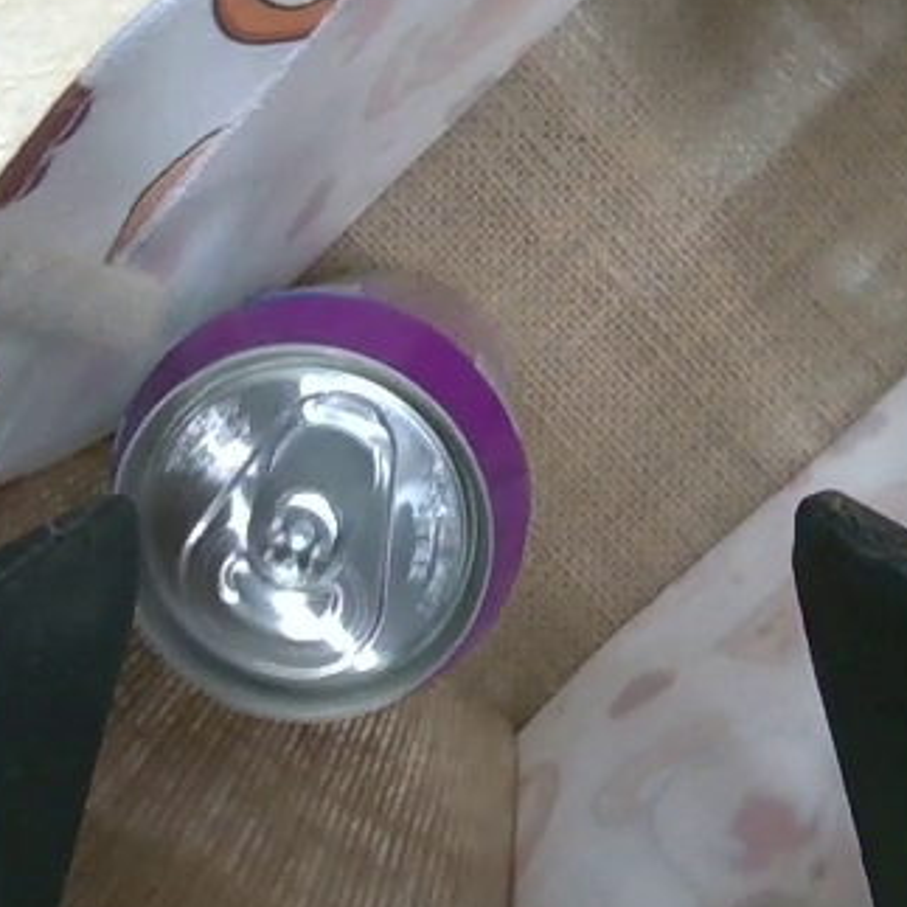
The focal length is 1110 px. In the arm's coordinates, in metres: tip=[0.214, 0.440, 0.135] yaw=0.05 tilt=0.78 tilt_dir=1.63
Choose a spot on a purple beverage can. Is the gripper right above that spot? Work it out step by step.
Purple beverage can: pixel (321, 459)
Spot straight below the gripper: (465, 513)
Offset right in the picture ≈ -0.020 m
Offset up in the picture ≈ 0.008 m
Picture right, in the arm's axes = (cos(yaw), sin(yaw)) = (cos(0.05), sin(0.05)) = (0.999, 0.050)
Picture up, in the arm's axes = (-sin(yaw), cos(yaw)) = (-0.050, 0.999)
Move = offset right × picture right + offset up × picture up = -0.020 × (0.999, 0.050) + 0.008 × (-0.050, 0.999) = (-0.020, 0.007) m
Target = tip + move = (0.214, 0.440) + (-0.020, 0.007) = (0.194, 0.447) m
Length of the move = √((-0.020)² + 0.007²) = 0.021 m
Lined up (within 0.02 m)? 0.021 ≥ 0.02, so no
